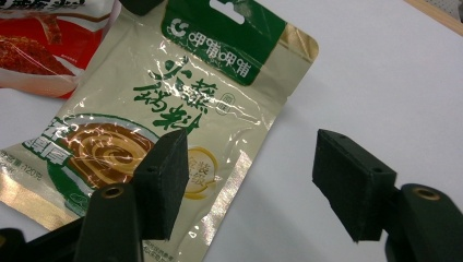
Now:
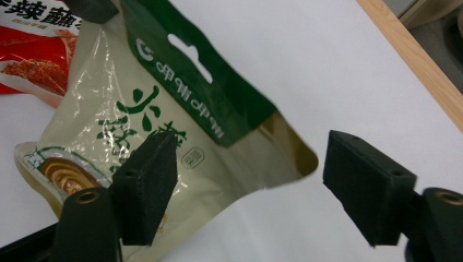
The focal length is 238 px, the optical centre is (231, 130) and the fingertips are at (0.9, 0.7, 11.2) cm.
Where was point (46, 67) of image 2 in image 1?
[20, 43]
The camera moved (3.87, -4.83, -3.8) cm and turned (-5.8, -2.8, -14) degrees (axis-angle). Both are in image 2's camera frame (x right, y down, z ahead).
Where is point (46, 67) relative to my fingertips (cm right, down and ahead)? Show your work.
Match in image 1: (20, 43)
Lens distortion: small
With the camera's turn undone = (20, 43) rotated by (5.8, 2.8, 14) degrees = (59, -30)
Disparity in y = -30 - 67 = -97 px
Pixels from centre = -30 - 130 = -160 px
Depth = (focal length * move down - pixels from centre * move ahead) / disparity = (238 * (-4.83) - (-160) * (-3.8)) / (-97) = (-1149.54 - 608) / (-97) = -1757.54 / (-97) = 18.1 cm
Right of the camera: about -14.2 cm
Down from the camera: about -4.9 cm
From the fingertips = (right, down, depth) - fingertips = (-14.2, -4.9, 18.1) - (0.9, 0.7, 11.2) = (-15.1, -5.6, 6.9) cm
Between the fingers? no
